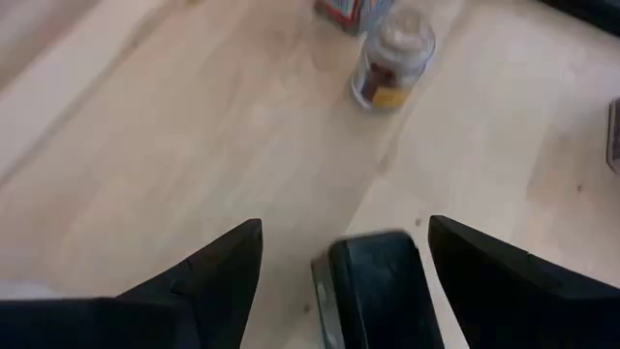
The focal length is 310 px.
* **in-plane offset from the tool axis to the black box near x=373, y=284:** 1.0 cm to the right / 1.4 cm down
